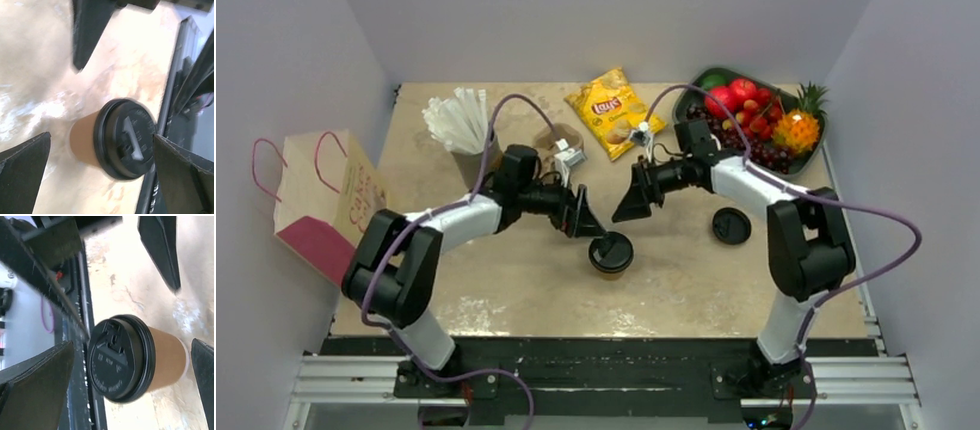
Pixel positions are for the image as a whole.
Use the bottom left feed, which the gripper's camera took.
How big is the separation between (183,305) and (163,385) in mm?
107

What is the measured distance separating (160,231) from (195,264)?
124mm

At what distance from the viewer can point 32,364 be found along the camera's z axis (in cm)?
10.3

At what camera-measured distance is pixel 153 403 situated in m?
0.29

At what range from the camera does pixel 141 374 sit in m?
0.19

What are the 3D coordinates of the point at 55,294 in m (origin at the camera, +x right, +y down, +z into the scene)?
(-0.036, -0.021, 0.158)

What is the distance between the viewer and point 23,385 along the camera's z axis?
8.7 centimetres

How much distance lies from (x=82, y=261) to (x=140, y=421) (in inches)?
14.12

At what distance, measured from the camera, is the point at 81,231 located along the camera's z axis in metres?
0.20

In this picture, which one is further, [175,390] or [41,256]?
[175,390]

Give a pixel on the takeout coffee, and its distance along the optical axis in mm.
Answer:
[137, 358], 184 mm

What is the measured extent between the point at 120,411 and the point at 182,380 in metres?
0.12

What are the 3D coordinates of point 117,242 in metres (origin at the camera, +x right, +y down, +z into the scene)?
(0.020, -0.153, 0.401)

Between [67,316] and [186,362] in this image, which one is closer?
[67,316]

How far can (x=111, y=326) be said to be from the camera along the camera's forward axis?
212mm

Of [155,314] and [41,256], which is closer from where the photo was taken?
[41,256]

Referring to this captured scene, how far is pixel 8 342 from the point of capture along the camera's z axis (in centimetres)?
82.1

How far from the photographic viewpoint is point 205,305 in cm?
24.2
